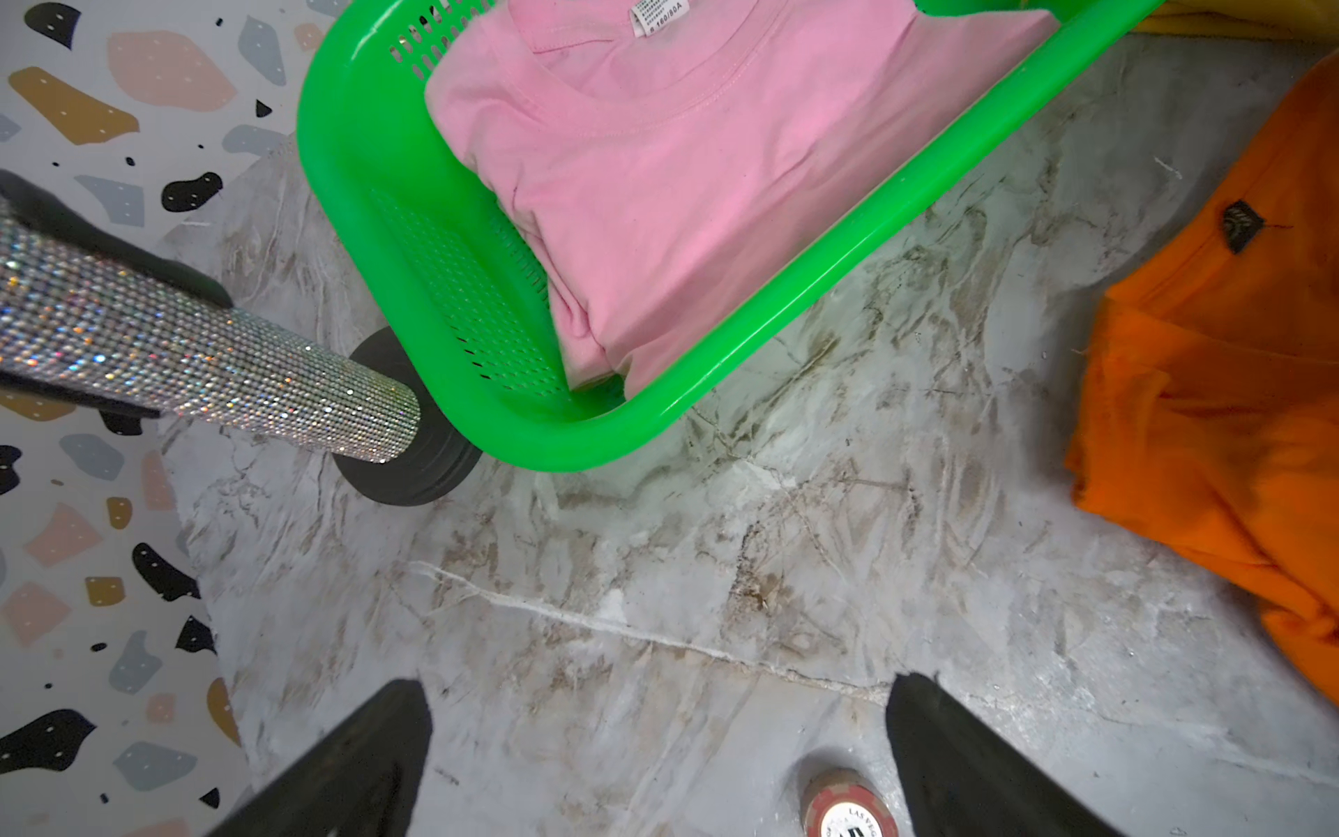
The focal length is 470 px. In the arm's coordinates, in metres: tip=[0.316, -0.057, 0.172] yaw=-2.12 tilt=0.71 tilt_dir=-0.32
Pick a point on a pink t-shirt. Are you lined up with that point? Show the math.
Pink t-shirt: pixel (687, 201)
Spot straight below the gripper: (722, 601)
Error right in the image ≈ -0.009 m
Error up in the image ≈ 0.203 m
Image right, in the arm's axes = (cos(yaw), sin(yaw)) = (cos(-2.12), sin(-2.12)) = (-0.522, -0.853)
Image up, in the arm's axes = (-sin(yaw), cos(yaw)) = (0.853, -0.522)
Move = error right × image right + error up × image up = -0.009 × (-0.522, -0.853) + 0.203 × (0.853, -0.522) = (0.178, -0.098) m
Goal = tip + move = (0.316, -0.057) + (0.178, -0.098) = (0.494, -0.155) m
Length of the move = √(0.178² + (-0.098)²) = 0.203 m
Lined up (within 0.02 m)? 0.203 ≥ 0.02, so no
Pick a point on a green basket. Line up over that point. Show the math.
Green basket: pixel (362, 217)
Spot straight below the gripper: (722, 601)
Error right in the image ≈ -0.156 m
Error up in the image ≈ 0.170 m
Image right, in the arm's axes = (cos(yaw), sin(yaw)) = (cos(-2.12), sin(-2.12)) = (-0.522, -0.853)
Image up, in the arm's axes = (-sin(yaw), cos(yaw)) = (0.853, -0.522)
Move = error right × image right + error up × image up = -0.156 × (-0.522, -0.853) + 0.170 × (0.853, -0.522) = (0.226, 0.044) m
Goal = tip + move = (0.316, -0.057) + (0.226, 0.044) = (0.542, -0.013) m
Length of the move = √(0.226² + 0.044²) = 0.230 m
Lined up to begin with (within 0.02 m)? 0.230 ≥ 0.02, so no
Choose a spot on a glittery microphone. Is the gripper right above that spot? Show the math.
Glittery microphone: pixel (180, 361)
Spot straight below the gripper: (722, 601)
Error right in the image ≈ -0.141 m
Error up in the image ≈ 0.078 m
Image right, in the arm's axes = (cos(yaw), sin(yaw)) = (cos(-2.12), sin(-2.12)) = (-0.522, -0.853)
Image up, in the arm's axes = (-sin(yaw), cos(yaw)) = (0.853, -0.522)
Move = error right × image right + error up × image up = -0.141 × (-0.522, -0.853) + 0.078 × (0.853, -0.522) = (0.140, 0.080) m
Goal = tip + move = (0.316, -0.057) + (0.140, 0.080) = (0.456, 0.023) m
Length of the move = √(0.140² + 0.080²) = 0.161 m
Lined up (within 0.02 m)? 0.161 ≥ 0.02, so no
